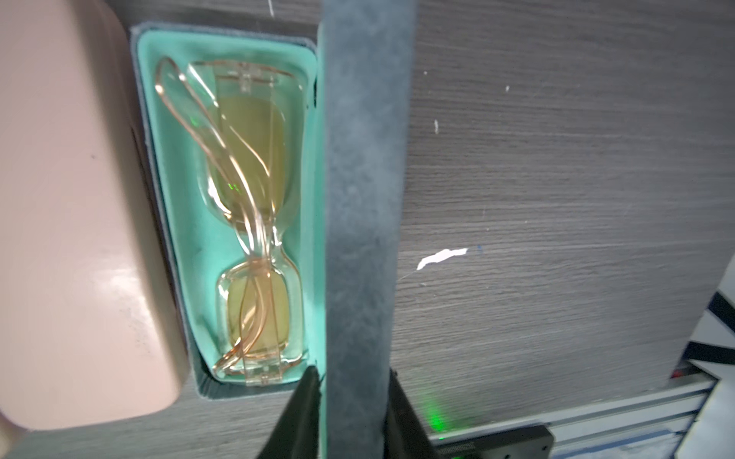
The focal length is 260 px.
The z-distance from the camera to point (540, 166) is 14.7 centimeters.
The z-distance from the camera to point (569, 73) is 13.3 centimeters.
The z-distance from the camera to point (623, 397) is 23.9 centimeters.
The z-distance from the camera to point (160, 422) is 15.7 centimeters.
